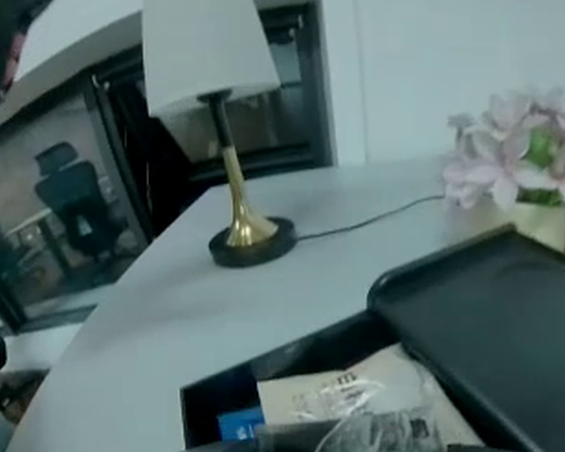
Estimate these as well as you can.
Okay, how far behind the white printed packet at column 345, row 392 does point column 516, row 219 sit? A rough figure will do. Answer: 110 mm
does point column 501, row 100 exceed 350 mm in distance from the camera Answer: no
is point column 125, row 302 closer than 190 mm to the camera Answer: no
Taking 1000 mm as the threshold, is point column 101, row 259 beyond it from the camera? Answer: yes
